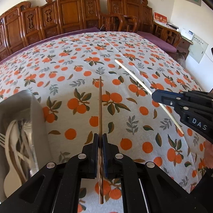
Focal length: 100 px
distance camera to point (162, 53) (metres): 0.398
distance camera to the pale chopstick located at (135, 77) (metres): 0.245
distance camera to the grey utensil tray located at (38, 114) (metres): 0.144
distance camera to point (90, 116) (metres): 0.182
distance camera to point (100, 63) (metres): 0.280
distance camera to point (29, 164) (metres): 0.115
